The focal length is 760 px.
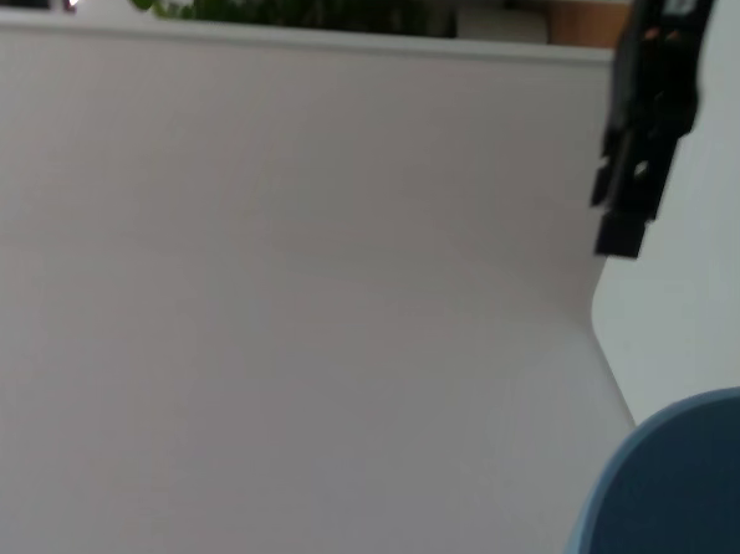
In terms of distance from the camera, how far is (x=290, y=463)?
0.57 m

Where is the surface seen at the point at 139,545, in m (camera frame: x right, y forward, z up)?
(-0.154, 0.508, -0.181)

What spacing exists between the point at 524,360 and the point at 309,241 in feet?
0.84

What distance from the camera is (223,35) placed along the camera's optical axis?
3.579ft

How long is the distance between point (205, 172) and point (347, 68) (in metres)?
0.36

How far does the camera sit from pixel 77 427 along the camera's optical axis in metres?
0.58

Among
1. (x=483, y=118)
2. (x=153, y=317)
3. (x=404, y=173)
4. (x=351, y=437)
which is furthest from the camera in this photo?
(x=483, y=118)

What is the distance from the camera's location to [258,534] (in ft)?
1.72

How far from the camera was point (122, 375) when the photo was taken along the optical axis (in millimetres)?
624

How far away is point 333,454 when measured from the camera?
0.58 m

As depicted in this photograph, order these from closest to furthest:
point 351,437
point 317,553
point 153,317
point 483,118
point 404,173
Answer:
point 317,553 < point 351,437 < point 153,317 < point 404,173 < point 483,118

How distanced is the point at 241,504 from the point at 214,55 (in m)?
0.78

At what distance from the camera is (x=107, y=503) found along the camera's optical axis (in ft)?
1.74

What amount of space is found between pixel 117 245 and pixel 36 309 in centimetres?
11.1

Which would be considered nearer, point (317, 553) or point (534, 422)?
point (317, 553)

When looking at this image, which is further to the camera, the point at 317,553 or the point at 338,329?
the point at 338,329

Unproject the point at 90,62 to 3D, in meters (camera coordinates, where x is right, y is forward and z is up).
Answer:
(-0.384, 1.046, 0.295)

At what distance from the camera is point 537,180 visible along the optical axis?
0.95 metres

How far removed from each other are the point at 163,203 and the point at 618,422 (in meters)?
0.51

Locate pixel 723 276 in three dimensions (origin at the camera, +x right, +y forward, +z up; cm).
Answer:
(24.0, 52.4, 0.0)

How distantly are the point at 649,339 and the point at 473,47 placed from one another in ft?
2.37

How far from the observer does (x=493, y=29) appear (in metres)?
2.50

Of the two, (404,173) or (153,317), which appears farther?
(404,173)
